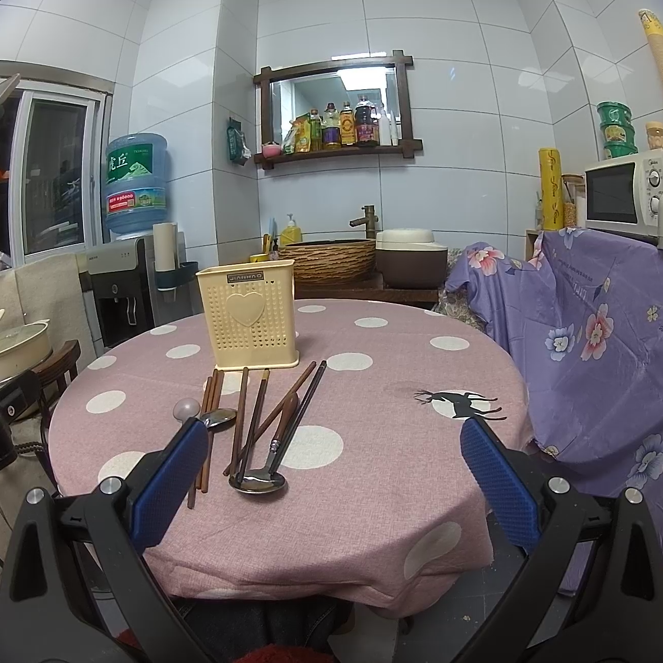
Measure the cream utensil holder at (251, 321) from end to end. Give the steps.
True span ≈ 13.3 cm
Edges: (205, 318), (294, 313)
Span in the image = √((294 − 205)² + (318 − 313)²) = 89 px
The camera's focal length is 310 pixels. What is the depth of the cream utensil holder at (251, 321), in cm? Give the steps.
Distance = focal length × true span / span in the image = 310 × 13.3 / 89 = 46.3 cm
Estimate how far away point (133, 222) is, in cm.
93.2
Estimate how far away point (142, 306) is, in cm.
94.8
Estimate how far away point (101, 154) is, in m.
0.921
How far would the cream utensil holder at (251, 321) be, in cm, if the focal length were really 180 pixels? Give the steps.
Distance = focal length × true span / span in the image = 180 × 13.3 / 89 = 26.9 cm
